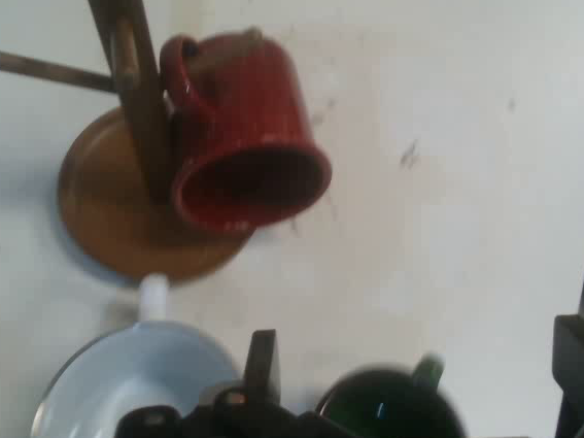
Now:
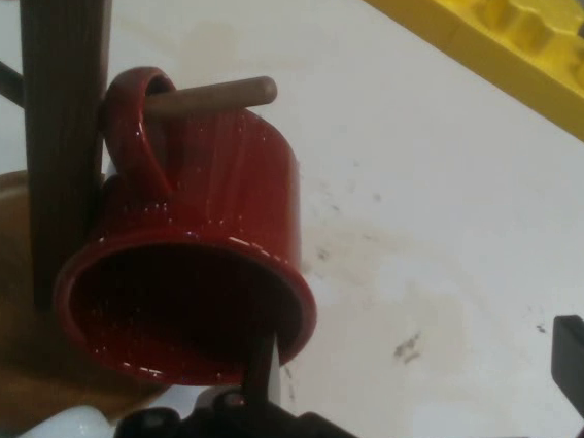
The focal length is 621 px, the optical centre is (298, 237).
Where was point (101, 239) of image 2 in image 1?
[189, 161]
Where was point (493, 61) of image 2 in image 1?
out of view
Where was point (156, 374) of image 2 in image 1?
[244, 226]
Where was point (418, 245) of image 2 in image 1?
[404, 71]
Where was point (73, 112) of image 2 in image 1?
[147, 91]
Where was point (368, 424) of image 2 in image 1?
[391, 216]
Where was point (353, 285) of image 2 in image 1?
[360, 121]
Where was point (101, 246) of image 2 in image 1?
[191, 165]
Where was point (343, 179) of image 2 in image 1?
[332, 34]
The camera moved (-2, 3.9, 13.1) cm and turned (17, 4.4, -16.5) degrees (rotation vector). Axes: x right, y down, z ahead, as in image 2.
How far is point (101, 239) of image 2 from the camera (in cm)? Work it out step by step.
Same point in image 1: (189, 161)
Lens distortion: small
Without the rotation = (189, 161) rotated by (-17, -4.4, 16.5) degrees = (139, 309)
Disparity in y = 309 - 239 = 70 px
Pixels from centre = 309 - 237 = 72 px
Depth = (focal length * move down - pixels from centre * move ahead) / disparity = (621 * 3.9 - 72 * 13.1) / 70 = (2421.9 - 943.2) / 70 = 1478.7 / 70 = 21.1 cm
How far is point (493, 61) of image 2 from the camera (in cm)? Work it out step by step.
Same point in image 1: out of view, so can't triangulate
Estimated depth: about 85.3 cm
